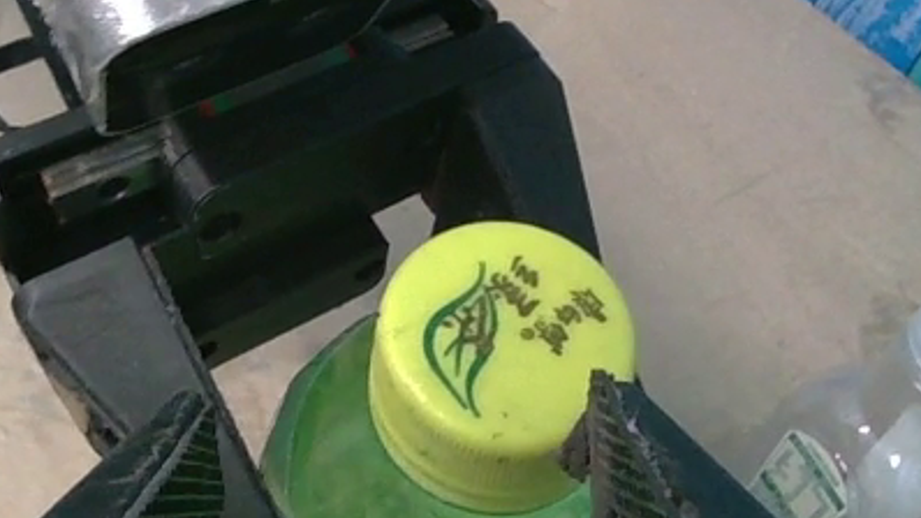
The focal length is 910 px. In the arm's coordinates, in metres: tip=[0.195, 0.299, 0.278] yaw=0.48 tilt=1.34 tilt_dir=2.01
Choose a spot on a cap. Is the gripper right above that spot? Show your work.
Cap: pixel (498, 359)
Where the gripper would land: (400, 435)
Offset right in the image: about 0.009 m
Offset up in the image: about 0.007 m
Image right, in the arm's axes = (cos(yaw), sin(yaw)) = (cos(0.48), sin(0.48)) = (0.887, 0.462)
Image up, in the arm's axes = (-sin(yaw), cos(yaw)) = (-0.462, 0.887)
Move = offset right * image right + offset up * image up = 0.009 * (0.887, 0.462) + 0.007 * (-0.462, 0.887) = (0.005, 0.010) m
Goal = tip + move = (0.195, 0.299) + (0.005, 0.010) = (0.200, 0.309) m
Distance to move = sqrt(0.005^2 + 0.010^2) = 0.011 m
Lined up (within 0.02 m)? 0.011 < 0.02, so yes
